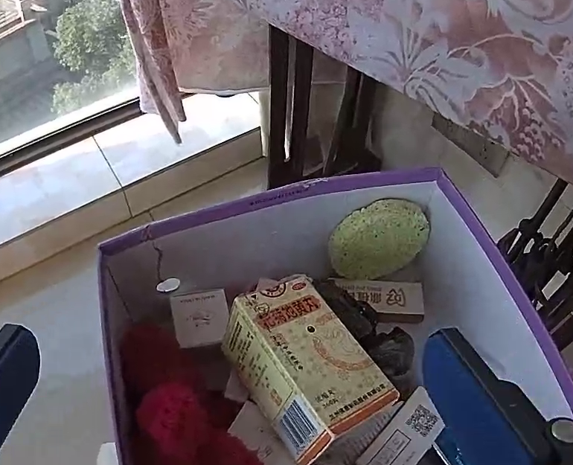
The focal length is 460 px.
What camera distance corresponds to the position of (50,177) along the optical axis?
0.894 metres

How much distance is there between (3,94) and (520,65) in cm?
98.2

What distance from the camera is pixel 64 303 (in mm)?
833

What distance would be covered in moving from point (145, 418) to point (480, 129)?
0.796 ft

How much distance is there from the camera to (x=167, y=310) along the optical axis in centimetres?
32.7

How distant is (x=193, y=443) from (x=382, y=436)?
124 millimetres

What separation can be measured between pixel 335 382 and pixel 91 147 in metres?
0.894

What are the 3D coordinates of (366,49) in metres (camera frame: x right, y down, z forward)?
(0.057, -0.124, 0.295)

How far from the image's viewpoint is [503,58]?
21.9cm

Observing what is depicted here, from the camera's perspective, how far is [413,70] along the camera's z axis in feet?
0.890

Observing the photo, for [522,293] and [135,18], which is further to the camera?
[135,18]

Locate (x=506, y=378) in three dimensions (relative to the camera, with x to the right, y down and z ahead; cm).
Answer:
(15.3, 10.2, 28.1)

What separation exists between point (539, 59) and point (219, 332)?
0.854 feet

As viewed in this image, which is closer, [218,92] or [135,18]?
[135,18]

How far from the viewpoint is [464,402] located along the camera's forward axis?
0.298ft

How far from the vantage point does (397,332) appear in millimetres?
318

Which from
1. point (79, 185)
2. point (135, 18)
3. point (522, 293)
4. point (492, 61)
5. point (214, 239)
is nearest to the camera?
point (492, 61)

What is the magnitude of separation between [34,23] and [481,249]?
0.910m

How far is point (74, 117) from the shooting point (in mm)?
962

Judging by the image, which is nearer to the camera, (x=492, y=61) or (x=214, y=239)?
(x=492, y=61)

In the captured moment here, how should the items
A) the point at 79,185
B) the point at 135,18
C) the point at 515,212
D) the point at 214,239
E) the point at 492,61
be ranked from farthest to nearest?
the point at 79,185 → the point at 515,212 → the point at 135,18 → the point at 214,239 → the point at 492,61

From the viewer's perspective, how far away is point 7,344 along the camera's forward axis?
87 millimetres

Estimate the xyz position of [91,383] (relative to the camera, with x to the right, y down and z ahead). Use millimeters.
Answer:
(-342, 278, 742)
